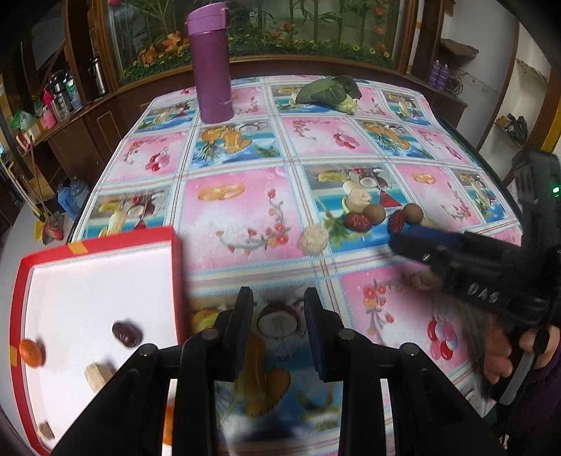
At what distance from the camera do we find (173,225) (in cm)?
20.9

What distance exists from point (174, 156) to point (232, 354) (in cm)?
29.8

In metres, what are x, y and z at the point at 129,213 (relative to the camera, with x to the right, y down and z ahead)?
(-0.181, -0.029, 0.217)

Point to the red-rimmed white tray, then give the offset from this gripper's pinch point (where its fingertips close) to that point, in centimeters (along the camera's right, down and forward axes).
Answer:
(175, 267), offset (-8.1, -1.1, 2.6)

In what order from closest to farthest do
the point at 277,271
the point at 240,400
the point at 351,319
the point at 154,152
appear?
the point at 240,400 → the point at 351,319 → the point at 277,271 → the point at 154,152

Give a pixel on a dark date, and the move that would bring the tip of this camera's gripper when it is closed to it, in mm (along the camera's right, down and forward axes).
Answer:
[127,334], offset (-115, 40, -7)

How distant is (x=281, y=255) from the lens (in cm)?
19.1

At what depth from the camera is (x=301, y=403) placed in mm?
122

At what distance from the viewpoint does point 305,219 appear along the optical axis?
21.5 cm

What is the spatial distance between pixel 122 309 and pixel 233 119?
0.34 meters

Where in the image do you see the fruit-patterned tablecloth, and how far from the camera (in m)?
[242,218], 0.215 m

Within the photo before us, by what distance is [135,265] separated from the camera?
6.74 inches

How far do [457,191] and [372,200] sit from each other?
18.6 cm

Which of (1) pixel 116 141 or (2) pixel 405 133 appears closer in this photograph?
(2) pixel 405 133

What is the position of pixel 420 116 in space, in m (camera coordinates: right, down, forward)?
(0.378, -0.322, 0.416)

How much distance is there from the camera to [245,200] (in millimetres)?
228

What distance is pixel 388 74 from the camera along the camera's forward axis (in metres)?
0.91

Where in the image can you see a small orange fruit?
(32, 353)

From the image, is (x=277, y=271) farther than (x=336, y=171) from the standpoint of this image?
No

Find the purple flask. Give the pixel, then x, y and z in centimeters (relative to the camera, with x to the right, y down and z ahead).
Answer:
(210, 63), at (-10.4, -26.8, 24.2)

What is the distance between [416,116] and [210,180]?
0.53 meters

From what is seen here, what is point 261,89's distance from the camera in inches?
15.64
